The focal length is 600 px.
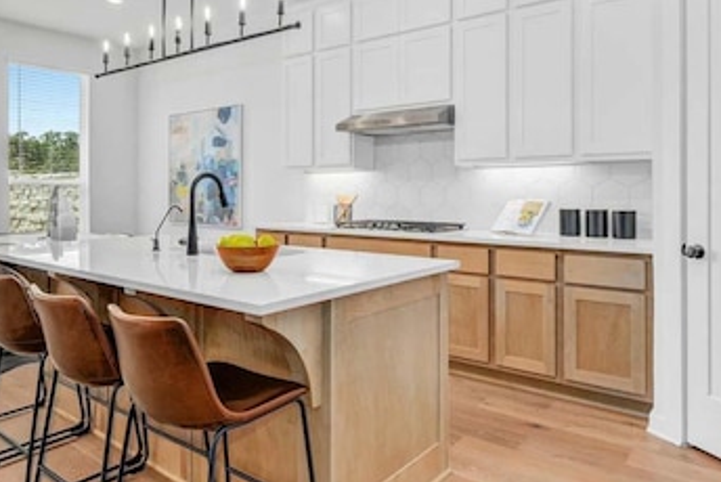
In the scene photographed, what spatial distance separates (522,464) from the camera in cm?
263

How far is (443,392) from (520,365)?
1.19 m

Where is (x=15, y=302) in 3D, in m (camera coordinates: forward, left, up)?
(2.30, 1.32, -0.23)

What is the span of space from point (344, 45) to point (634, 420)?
3.19 metres

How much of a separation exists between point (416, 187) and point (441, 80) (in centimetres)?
95

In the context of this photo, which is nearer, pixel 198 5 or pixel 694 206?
pixel 694 206

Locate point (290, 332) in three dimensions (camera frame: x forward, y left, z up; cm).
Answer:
(178, 21, -26)

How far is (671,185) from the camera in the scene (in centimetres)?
269

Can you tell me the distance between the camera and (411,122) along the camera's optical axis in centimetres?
410

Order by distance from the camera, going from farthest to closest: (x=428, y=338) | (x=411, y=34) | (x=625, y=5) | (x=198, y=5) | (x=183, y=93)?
(x=183, y=93)
(x=198, y=5)
(x=411, y=34)
(x=625, y=5)
(x=428, y=338)

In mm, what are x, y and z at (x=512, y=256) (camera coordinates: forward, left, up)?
(3489, -878, -79)

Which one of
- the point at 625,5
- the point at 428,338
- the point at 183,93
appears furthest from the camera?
the point at 183,93

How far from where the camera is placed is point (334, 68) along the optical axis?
4643 millimetres

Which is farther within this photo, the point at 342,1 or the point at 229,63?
the point at 229,63

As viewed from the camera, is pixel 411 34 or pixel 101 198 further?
pixel 101 198

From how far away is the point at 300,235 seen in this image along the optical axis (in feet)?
15.2

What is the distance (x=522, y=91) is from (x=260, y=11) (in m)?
2.92

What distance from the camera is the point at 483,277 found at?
3623mm

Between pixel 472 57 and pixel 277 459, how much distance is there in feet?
9.25

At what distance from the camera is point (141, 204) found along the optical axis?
720cm

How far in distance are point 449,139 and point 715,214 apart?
7.20 ft

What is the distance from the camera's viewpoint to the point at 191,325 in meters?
2.28

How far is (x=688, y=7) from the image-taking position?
257cm
